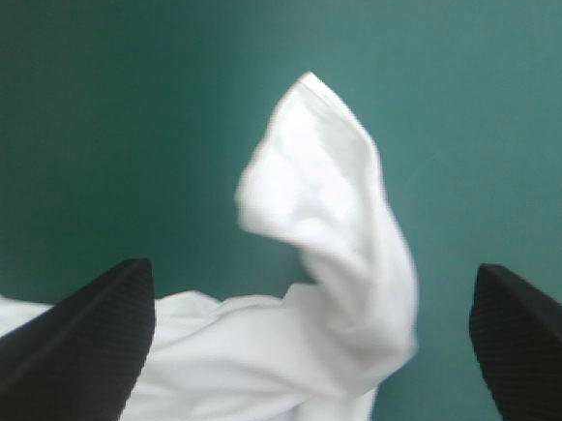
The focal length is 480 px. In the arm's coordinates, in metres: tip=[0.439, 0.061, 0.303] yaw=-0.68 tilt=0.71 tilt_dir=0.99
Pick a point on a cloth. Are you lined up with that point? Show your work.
Cloth: at (304, 358)
Spot straight below the gripper: (334, 323)
Offset right in the picture ≈ -0.020 m
Offset up in the picture ≈ -0.021 m
Picture right, in the arm's axes = (cos(yaw), sin(yaw)) = (cos(-0.68), sin(-0.68)) = (0.778, -0.629)
Picture up, in the arm's axes = (-sin(yaw), cos(yaw)) = (0.629, 0.778)
Move = offset right × picture right + offset up × picture up = -0.020 × (0.778, -0.629) + (-0.021) × (0.629, 0.778) = (-0.029, -0.004) m
New position = tip + move = (0.439, 0.061) + (-0.029, -0.004) = (0.410, 0.057) m
Distance to move = √((-0.029)² + (-0.004)²) = 0.029 m
Lined up (within 0.02 m)? 0.029 ≥ 0.02, so no
